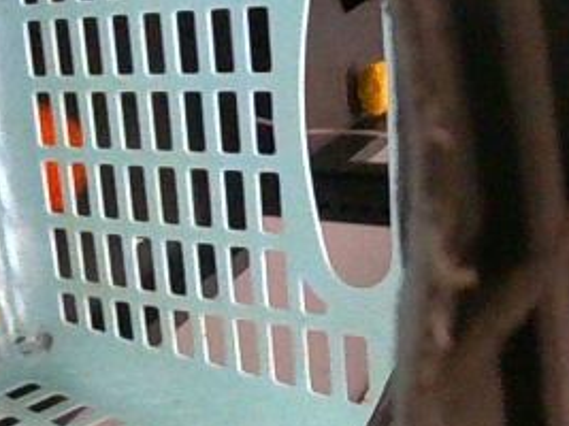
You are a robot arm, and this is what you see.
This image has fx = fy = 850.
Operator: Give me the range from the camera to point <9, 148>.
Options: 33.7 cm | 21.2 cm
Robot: 33.7 cm
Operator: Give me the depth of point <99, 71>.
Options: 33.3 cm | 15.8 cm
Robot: 33.3 cm
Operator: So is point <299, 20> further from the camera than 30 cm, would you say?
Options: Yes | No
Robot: No
